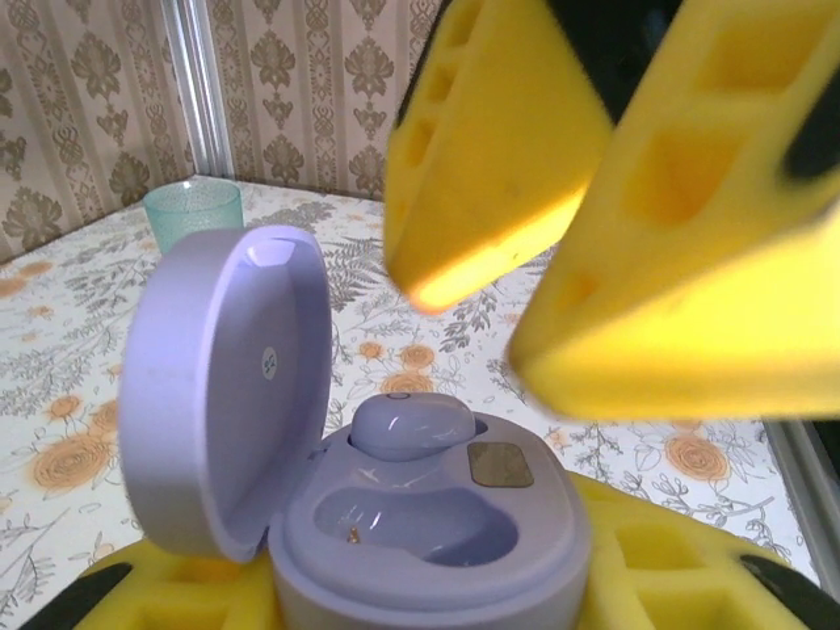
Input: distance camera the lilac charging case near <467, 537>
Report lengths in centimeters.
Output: Measured from the camera, the lilac charging case near <467, 537> is 6.3 cm away.
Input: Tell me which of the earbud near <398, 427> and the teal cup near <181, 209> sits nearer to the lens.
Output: For the earbud near <398, 427> versus the teal cup near <181, 209>, closer to the camera is the earbud.
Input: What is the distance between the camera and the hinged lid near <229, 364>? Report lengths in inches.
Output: The camera sees the hinged lid near <229, 364> at a depth of 2.6 in.
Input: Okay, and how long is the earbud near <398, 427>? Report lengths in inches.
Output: Along its longest axis, the earbud near <398, 427> measures 0.8 in.
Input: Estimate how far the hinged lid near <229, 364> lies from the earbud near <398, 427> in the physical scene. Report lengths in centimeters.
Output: A straight line from the earbud near <398, 427> to the hinged lid near <229, 364> would be 2.8 cm long.
